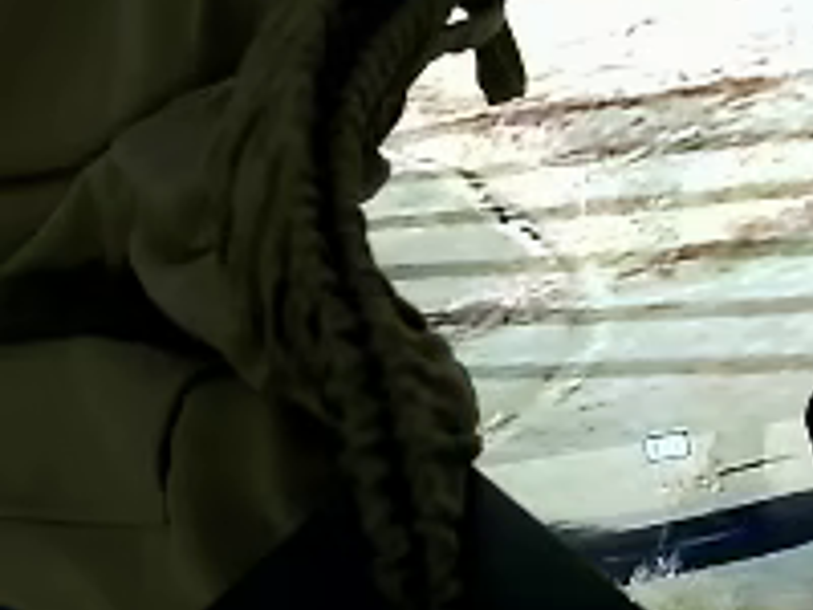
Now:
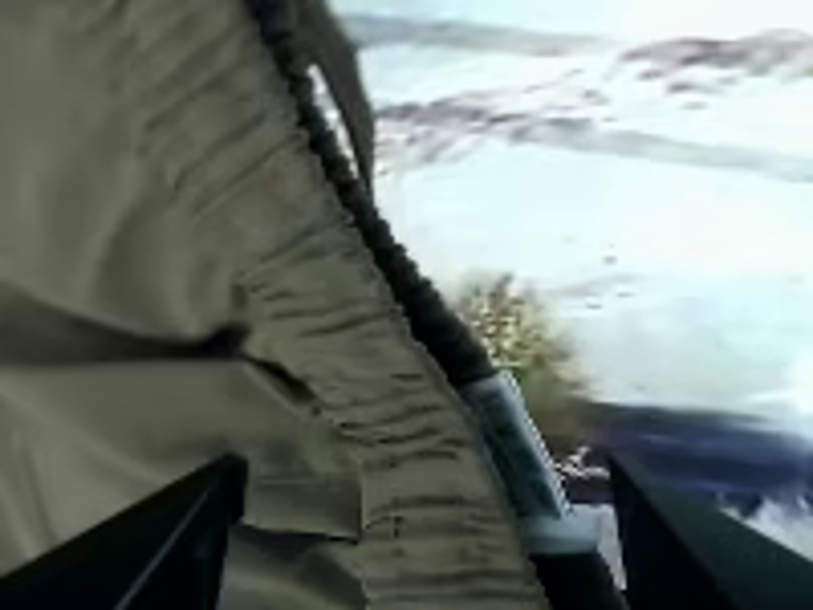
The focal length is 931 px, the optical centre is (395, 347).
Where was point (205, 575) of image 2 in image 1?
on the gripper
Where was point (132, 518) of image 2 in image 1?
on the gripper
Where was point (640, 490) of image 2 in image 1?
on the gripper
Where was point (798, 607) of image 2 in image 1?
on the gripper
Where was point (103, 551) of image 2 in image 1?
on the gripper
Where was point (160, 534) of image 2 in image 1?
on the gripper
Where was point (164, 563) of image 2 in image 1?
on the gripper
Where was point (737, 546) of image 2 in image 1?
on the gripper
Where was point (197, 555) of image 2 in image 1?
on the gripper
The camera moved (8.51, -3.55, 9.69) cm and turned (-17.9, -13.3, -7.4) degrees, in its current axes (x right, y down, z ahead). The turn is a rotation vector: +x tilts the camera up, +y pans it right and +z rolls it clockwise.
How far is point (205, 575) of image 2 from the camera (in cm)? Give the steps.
Match in image 1: it moves with the camera, so can't triangulate
Depth by eye ≈ 14.5 cm
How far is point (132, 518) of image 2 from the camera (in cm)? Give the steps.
Match in image 1: it moves with the camera, so can't triangulate
Depth by eye ≈ 13.3 cm
